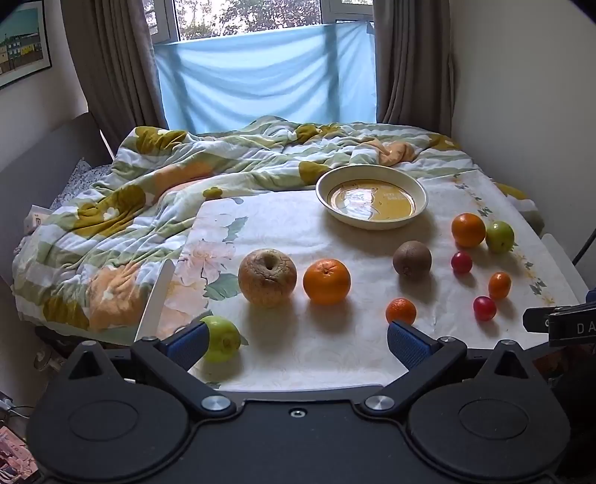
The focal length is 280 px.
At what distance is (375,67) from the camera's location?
1.23m

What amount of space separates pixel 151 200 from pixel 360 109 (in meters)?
1.32

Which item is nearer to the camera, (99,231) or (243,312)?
(243,312)

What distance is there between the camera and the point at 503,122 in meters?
0.84

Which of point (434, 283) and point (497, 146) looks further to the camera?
point (497, 146)

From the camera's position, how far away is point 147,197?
92.1cm

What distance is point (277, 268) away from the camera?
0.32 m

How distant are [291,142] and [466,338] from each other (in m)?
1.14

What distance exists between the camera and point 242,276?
31.0 cm

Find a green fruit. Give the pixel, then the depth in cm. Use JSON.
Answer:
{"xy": [222, 338], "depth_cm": 27.2}

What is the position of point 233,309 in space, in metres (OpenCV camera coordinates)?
(-0.082, 0.063, 0.343)

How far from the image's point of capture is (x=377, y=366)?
0.27 metres

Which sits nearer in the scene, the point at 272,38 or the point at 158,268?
the point at 158,268

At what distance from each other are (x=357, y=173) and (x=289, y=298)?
31.4 centimetres

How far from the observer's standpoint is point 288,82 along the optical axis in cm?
137.9

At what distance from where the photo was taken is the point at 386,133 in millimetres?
1208

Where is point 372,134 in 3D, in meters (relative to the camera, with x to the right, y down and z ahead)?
(0.352, -0.592, 1.189)

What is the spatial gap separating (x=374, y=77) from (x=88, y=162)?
171.5 cm
